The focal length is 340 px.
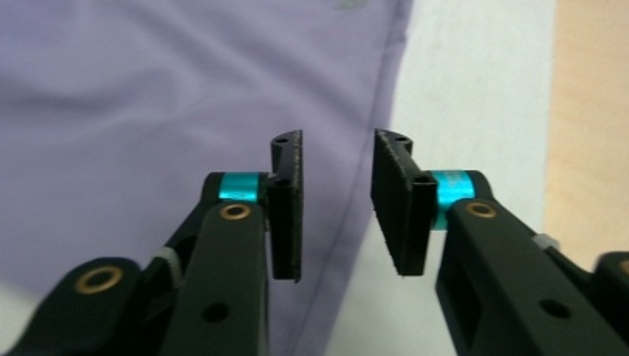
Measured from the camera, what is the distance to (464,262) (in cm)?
6.8

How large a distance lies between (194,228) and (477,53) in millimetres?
192

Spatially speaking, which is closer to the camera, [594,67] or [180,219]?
[180,219]

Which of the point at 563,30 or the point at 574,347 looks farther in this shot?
the point at 563,30

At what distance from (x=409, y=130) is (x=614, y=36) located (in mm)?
173

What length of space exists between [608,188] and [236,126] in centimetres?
17.5

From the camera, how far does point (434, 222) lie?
0.273 feet

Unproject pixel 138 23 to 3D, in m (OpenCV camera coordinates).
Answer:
(-0.102, -0.090, 0.194)

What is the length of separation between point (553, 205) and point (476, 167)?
0.118ft

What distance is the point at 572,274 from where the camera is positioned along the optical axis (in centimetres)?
6.4

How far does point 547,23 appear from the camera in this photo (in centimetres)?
21.6

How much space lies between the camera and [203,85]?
0.560ft

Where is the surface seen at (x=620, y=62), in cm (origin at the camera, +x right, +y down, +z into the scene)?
(18.6, -7.0, 20.6)

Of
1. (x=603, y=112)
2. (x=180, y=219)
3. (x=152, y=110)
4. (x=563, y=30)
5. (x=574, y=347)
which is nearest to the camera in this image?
(x=574, y=347)

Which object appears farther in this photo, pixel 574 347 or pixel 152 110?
pixel 152 110

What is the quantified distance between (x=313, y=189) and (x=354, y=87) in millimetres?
65

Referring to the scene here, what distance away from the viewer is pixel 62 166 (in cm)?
14.2

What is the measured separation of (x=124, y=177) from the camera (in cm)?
14.1

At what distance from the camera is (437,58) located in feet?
0.629

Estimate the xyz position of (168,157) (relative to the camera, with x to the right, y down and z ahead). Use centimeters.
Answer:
(-6.4, -0.9, 14.7)

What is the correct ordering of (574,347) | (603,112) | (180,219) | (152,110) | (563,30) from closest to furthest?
(574,347), (180,219), (152,110), (603,112), (563,30)

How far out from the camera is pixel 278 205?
82 millimetres

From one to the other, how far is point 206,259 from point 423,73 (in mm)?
163
